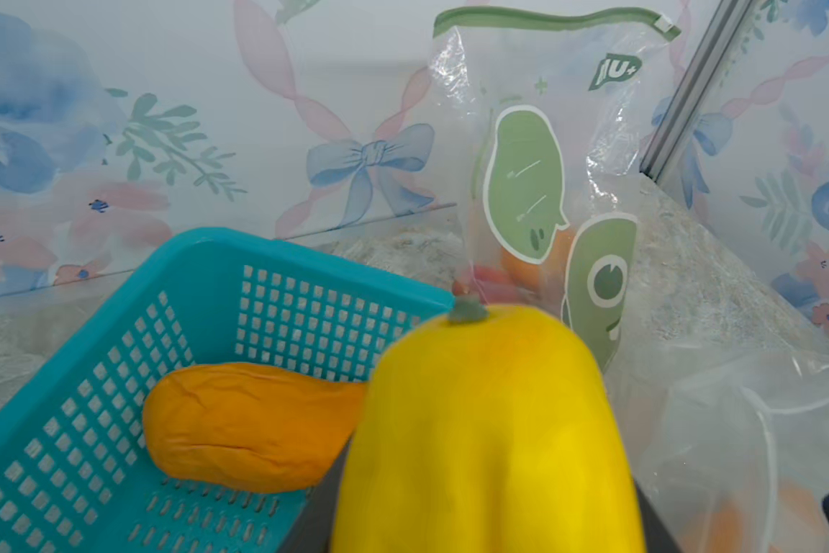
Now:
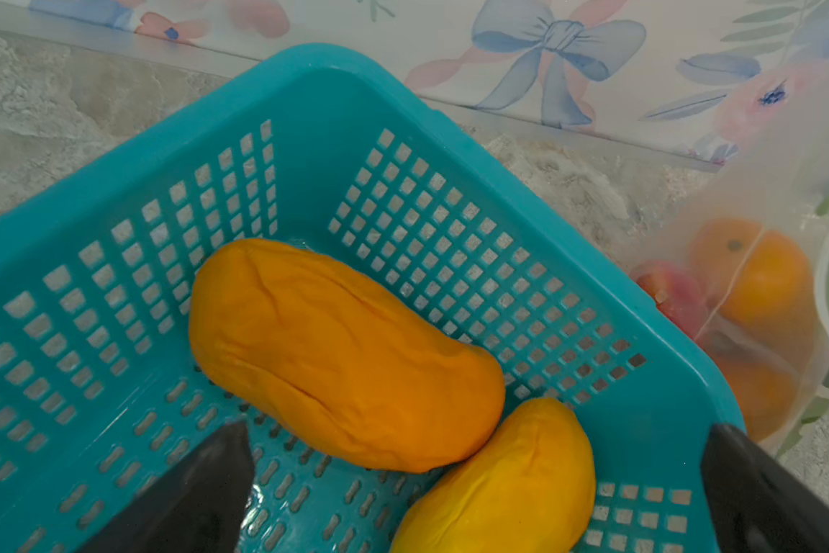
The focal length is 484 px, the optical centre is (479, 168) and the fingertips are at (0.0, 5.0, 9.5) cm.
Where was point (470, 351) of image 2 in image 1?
[353, 382]
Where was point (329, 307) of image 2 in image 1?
[237, 388]
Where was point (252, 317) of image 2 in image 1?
[185, 414]
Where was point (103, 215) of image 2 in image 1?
[54, 399]
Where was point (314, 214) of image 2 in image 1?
[222, 346]
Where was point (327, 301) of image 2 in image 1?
[234, 385]
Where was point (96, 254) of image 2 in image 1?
[54, 427]
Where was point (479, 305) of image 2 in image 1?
[352, 351]
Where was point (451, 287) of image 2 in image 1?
[330, 349]
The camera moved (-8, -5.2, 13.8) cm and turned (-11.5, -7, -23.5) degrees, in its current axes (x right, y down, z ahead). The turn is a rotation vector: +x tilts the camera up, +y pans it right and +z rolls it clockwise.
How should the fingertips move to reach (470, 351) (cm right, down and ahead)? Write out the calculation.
In image 1: (353, 382)
Lens distortion: small
Without the rotation = (353, 382) rotated by (11.5, 7, 23.5) degrees = (369, 222)
Disparity in y = 222 - 351 = -129 px
Pixels from centre = 222 - 168 = 54 px
Depth = (focal length * move down - pixels from centre * move ahead) / disparity = (484 * (-5.2) - 54 * 13.8) / (-129) = (-2516.8 - 745.2) / (-129) = -3262 / (-129) = 25.3 cm
Right of the camera ~ -0.4 cm
Down from the camera ~ 8.9 cm
From the fingertips = (right, down, depth) - fingertips = (-0.4, 8.9, 25.3) - (0.0, 5.0, 9.5) = (-0.4, 3.9, 15.8) cm
Between the fingers? no
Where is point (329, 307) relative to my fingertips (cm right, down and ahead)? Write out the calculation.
In image 1: (237, 388)
Lens distortion: small, but non-square pixels can throw off triangulation
Depth by eye ~ 20.6 cm
Right of the camera ~ -6.4 cm
Down from the camera ~ 5.5 cm
From the fingertips = (right, down, depth) - fingertips = (-6.4, 5.5, 20.6) - (0.0, 5.0, 9.5) = (-6.4, 0.5, 11.1) cm
Between the fingers? no
